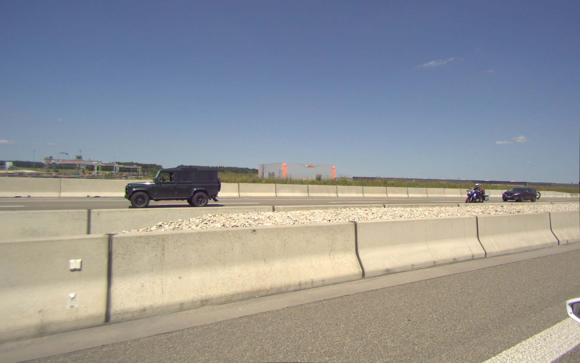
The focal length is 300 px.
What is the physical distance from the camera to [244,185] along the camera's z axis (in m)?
16.6

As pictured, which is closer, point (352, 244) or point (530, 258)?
point (352, 244)

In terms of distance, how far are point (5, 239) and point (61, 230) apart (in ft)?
2.26

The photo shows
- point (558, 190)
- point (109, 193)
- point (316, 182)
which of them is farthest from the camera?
point (558, 190)

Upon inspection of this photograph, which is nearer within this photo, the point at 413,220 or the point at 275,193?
the point at 413,220

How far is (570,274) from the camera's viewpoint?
16.9 feet

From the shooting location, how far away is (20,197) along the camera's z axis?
17960 millimetres

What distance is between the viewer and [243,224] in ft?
16.0

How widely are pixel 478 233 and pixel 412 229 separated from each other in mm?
2258

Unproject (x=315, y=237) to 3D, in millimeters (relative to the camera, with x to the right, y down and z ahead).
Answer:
(356, 796, 4573)

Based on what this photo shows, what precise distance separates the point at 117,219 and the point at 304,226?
340cm

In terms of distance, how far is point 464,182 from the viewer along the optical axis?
4766cm

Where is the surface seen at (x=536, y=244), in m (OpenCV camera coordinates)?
(6.32, 1.51, 7.71)

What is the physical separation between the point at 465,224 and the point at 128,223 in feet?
22.5

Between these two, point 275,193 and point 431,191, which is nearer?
point 275,193

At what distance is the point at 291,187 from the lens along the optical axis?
2790 cm

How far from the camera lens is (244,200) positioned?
20.4 metres

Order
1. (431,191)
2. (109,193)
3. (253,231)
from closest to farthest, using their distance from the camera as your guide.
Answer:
(253,231) < (109,193) < (431,191)

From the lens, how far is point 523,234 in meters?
7.58

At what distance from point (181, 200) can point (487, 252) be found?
13.0m

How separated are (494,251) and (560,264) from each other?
44.6 inches

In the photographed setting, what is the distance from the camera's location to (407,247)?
5.52 metres

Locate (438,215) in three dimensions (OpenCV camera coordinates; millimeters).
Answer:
(3108, 641, 6318)
